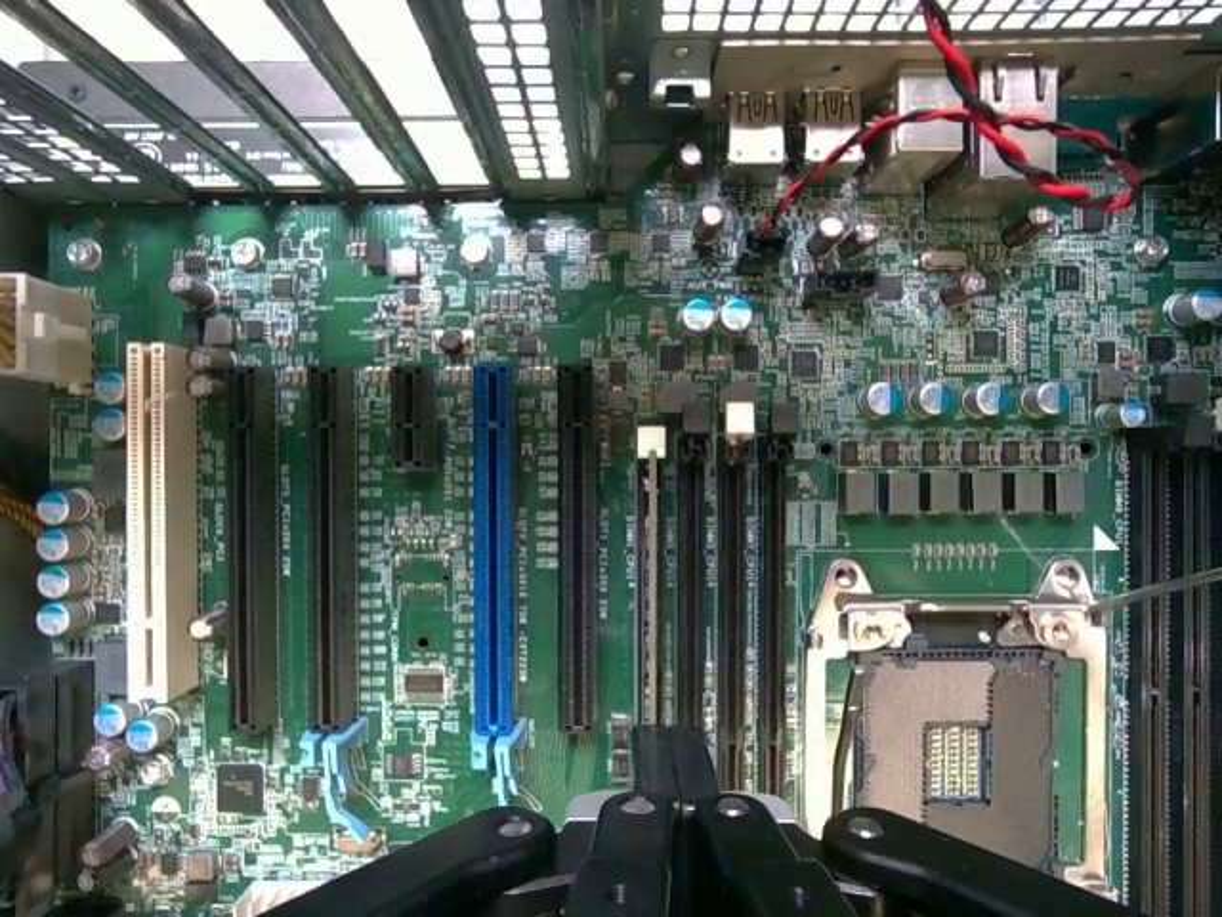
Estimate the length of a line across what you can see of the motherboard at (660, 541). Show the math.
Actual size ≈ 28.1 cm
Edges: (49, 555), (1179, 530)
Apparent size = sqrt((1179 - 49)^2 + (555 - 530)^2) = 1130 px
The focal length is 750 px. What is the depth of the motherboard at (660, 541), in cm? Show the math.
Distance from the camera = focal length * actual size / apparent size = 750 * 28.1 / 1130 = 18.7 cm
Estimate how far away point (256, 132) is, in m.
0.157
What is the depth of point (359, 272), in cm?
19.1
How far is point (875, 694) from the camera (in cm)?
18.8
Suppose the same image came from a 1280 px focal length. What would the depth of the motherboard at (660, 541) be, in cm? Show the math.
Distance from the camera = focal length * actual size / apparent size = 1280 * 28.1 / 1130 = 31.8 cm
